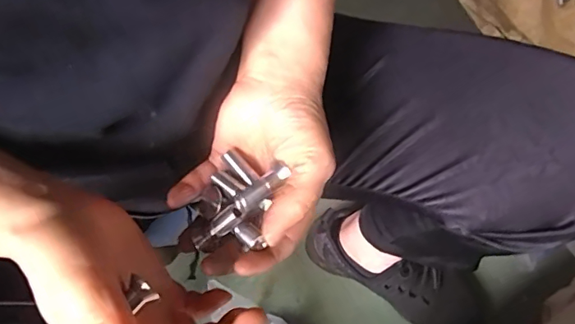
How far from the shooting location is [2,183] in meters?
0.253

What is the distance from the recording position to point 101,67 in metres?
0.260

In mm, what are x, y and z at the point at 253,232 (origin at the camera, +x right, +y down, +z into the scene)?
(-20, 41, 287)

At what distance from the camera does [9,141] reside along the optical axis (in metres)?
0.299

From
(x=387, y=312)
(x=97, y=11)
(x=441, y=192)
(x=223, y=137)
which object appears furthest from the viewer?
(x=387, y=312)

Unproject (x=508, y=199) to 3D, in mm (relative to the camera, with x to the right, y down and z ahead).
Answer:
(146, 25, 324)

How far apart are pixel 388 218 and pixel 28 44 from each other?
0.365m

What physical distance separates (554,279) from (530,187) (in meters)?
0.424

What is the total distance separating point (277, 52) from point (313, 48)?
22 mm

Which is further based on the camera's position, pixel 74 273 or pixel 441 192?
pixel 441 192

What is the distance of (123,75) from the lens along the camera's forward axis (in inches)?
10.64

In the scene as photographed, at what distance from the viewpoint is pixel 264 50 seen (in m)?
0.301

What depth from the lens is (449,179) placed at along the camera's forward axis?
339 mm

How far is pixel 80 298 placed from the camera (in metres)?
0.209

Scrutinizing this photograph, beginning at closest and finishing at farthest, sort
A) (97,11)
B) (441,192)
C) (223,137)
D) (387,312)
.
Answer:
(97,11) → (223,137) → (441,192) → (387,312)

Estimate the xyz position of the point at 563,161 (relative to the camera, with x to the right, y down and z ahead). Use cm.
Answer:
(16.9, 0.0, 30.0)

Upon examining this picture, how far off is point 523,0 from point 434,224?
647 mm

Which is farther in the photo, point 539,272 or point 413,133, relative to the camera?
point 539,272

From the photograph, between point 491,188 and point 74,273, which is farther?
point 491,188

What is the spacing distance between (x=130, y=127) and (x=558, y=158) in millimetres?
266

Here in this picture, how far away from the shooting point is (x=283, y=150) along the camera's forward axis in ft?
0.927

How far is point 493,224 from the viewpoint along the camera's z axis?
0.336 m
